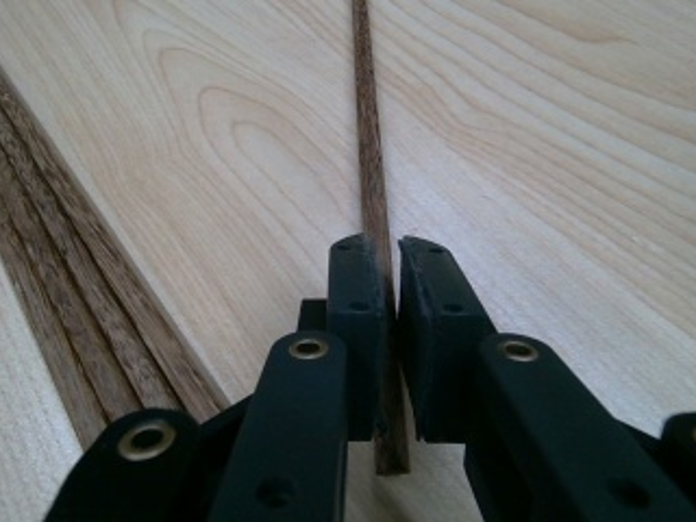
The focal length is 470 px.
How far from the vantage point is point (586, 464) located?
50 mm

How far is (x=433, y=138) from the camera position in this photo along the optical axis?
0.478 ft

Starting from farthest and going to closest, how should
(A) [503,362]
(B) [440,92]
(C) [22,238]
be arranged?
1. (B) [440,92]
2. (C) [22,238]
3. (A) [503,362]

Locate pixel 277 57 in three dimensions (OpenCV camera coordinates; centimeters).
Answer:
(-2.5, -7.3, 16.9)

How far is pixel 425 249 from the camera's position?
0.314 ft

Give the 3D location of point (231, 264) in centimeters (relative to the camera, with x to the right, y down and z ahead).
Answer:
(-3.1, 0.1, 12.5)

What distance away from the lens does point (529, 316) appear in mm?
114

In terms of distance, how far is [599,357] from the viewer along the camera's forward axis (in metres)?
0.108

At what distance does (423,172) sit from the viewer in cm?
13.8

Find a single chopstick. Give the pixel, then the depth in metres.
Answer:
[368, 140], 0.146 metres

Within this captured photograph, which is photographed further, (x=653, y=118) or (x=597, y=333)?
(x=653, y=118)

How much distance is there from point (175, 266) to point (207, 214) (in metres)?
0.018

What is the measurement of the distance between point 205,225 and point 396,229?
2.10 inches

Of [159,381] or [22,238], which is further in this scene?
[22,238]

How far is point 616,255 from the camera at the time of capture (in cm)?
12.2

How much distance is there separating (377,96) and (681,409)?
12.0 centimetres

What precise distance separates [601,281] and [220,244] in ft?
0.325

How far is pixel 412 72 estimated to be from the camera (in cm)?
16.1
